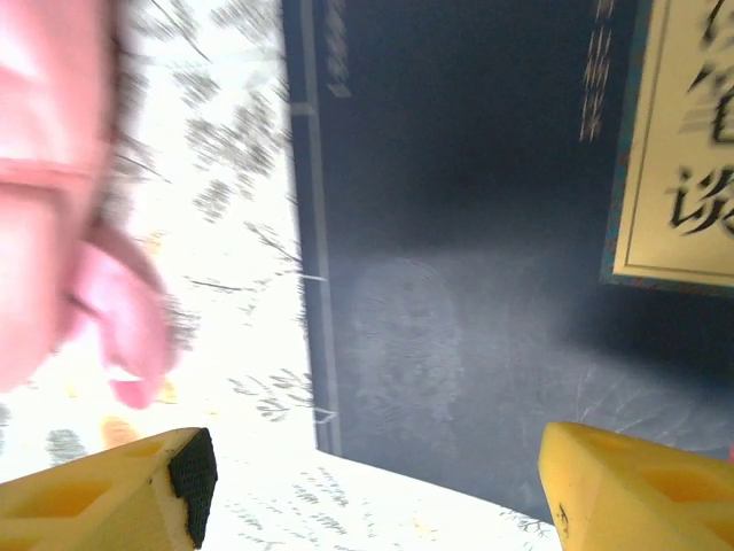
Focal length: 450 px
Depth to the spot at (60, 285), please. About 6.3 inches.
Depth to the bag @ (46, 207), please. About 5.5 inches.
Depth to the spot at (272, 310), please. About 6.3 inches.
